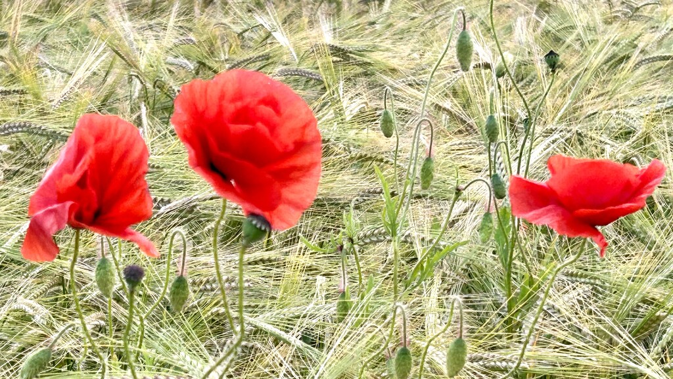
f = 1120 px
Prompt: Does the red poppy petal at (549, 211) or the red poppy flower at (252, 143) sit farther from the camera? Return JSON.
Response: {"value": "red poppy petal"}

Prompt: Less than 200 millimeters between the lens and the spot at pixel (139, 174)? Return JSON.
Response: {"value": false}

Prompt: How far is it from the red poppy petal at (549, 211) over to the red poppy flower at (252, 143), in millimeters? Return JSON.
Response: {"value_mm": 186}

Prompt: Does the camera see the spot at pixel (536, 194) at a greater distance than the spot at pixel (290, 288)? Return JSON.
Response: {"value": false}

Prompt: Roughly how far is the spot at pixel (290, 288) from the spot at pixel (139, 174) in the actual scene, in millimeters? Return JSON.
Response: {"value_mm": 272}

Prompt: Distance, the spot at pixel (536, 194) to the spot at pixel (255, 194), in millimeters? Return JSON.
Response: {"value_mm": 184}

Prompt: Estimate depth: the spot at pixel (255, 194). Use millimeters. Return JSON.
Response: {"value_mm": 461}

